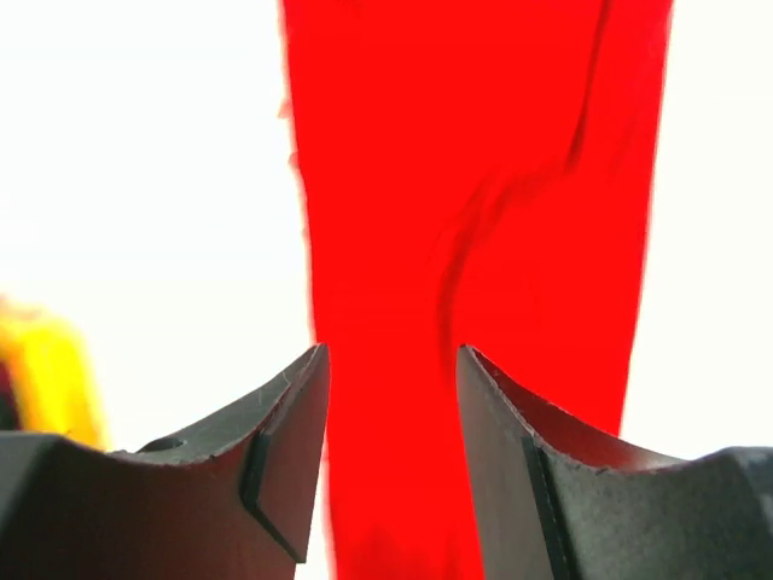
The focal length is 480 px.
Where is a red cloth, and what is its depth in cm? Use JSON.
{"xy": [476, 133], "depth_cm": 24.0}
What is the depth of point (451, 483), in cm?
31.1
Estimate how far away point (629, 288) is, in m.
0.229
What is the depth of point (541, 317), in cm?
24.8
